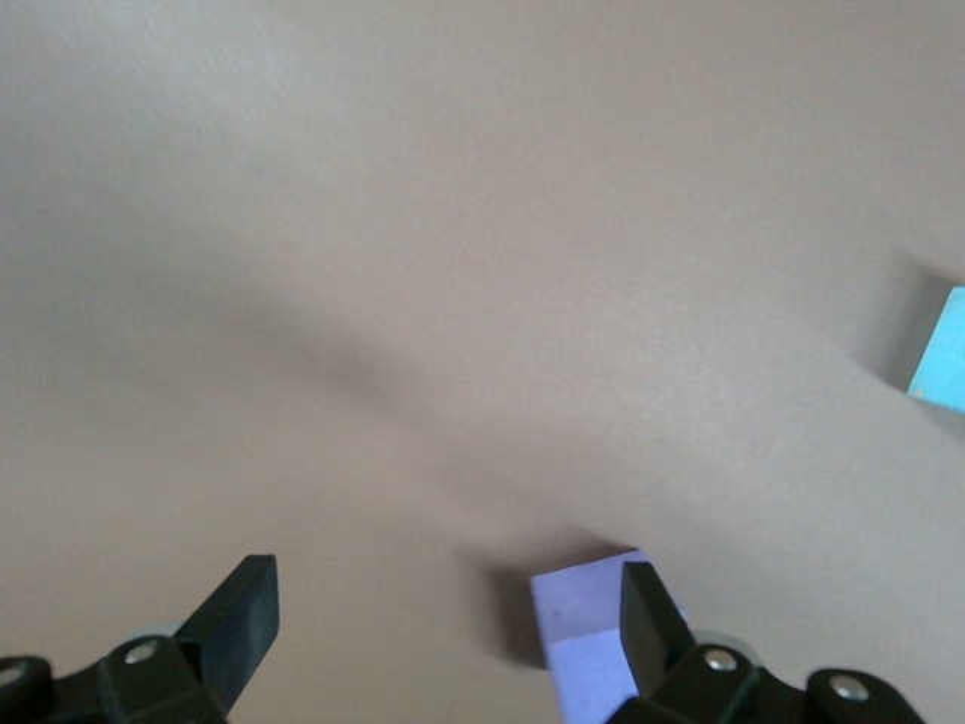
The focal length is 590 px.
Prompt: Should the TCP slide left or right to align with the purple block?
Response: right

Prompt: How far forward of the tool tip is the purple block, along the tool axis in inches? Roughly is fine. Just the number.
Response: 4

